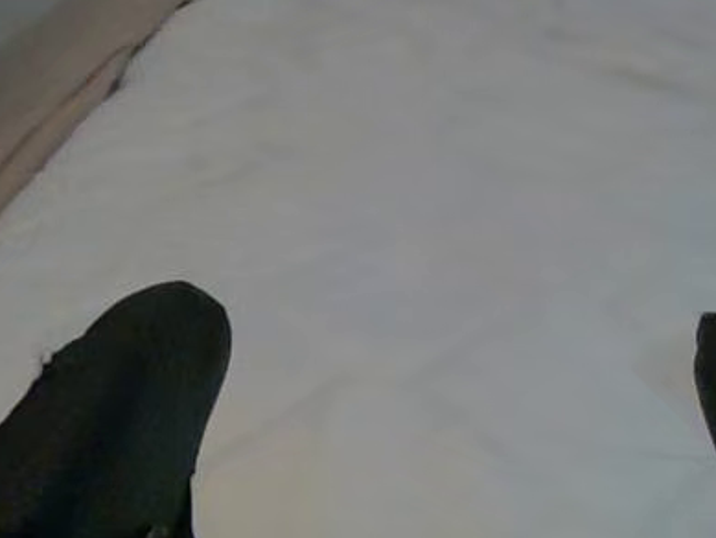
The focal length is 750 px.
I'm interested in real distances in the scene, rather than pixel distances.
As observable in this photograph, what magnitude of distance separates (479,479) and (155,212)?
27.0 cm

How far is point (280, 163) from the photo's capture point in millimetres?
509

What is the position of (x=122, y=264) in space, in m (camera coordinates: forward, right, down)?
(0.422, -0.130, -0.002)

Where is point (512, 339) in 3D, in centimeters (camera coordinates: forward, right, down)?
(35.6, 7.4, 3.4)

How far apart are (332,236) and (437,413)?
0.148m

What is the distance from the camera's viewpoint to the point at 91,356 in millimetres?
80

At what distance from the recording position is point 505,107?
1.872ft

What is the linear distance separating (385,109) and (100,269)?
0.255m

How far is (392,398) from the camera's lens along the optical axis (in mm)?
328

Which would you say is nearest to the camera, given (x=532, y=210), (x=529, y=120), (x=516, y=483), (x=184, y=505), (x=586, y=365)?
(x=184, y=505)

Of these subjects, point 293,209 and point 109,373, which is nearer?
point 109,373

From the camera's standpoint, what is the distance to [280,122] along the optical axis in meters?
0.561

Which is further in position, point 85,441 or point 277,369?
point 277,369

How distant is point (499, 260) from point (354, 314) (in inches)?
3.55

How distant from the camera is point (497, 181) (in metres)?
0.481

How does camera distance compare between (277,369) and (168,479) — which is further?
(277,369)

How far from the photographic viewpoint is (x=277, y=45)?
2.299ft

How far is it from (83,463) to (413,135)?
489mm

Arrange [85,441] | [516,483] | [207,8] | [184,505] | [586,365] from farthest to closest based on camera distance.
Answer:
1. [207,8]
2. [586,365]
3. [516,483]
4. [184,505]
5. [85,441]

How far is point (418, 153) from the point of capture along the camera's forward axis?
1.690 ft

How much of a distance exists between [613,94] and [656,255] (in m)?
0.222

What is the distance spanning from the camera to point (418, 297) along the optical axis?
0.384 m

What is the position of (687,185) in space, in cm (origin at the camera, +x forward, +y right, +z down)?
(46.9, 21.1, -5.3)
